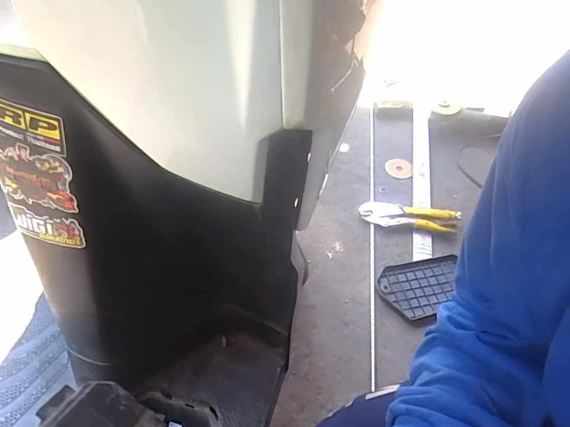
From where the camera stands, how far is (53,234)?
308mm

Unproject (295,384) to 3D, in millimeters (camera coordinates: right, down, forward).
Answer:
(18, 302, 724)

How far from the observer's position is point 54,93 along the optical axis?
0.769 ft

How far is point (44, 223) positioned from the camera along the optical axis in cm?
30.4

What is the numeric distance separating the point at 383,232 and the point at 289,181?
68.0 centimetres

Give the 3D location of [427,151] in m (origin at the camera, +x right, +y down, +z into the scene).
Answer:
(0.353, -0.155, 1.047)

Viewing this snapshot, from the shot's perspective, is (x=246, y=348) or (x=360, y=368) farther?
(x=360, y=368)

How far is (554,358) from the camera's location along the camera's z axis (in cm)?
27.6

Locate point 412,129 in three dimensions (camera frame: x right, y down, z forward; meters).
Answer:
(0.355, -0.237, 1.176)

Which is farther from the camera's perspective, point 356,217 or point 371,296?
point 356,217

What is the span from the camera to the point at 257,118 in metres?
0.19

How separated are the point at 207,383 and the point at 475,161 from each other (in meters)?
0.89

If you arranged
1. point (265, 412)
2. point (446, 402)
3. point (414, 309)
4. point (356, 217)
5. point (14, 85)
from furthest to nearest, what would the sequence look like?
point (356, 217) → point (414, 309) → point (265, 412) → point (446, 402) → point (14, 85)

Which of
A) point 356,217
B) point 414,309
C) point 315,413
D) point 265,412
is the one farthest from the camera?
point 356,217

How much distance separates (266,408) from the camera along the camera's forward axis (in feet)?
1.48

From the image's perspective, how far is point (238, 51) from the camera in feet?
1.01

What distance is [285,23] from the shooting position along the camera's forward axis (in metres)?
0.15

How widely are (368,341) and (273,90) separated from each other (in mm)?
689

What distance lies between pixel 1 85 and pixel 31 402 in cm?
34.5

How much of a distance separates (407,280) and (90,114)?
2.430ft

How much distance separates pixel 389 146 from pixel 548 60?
74.49 inches

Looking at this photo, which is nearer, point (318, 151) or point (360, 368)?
point (318, 151)

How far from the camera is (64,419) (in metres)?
0.24
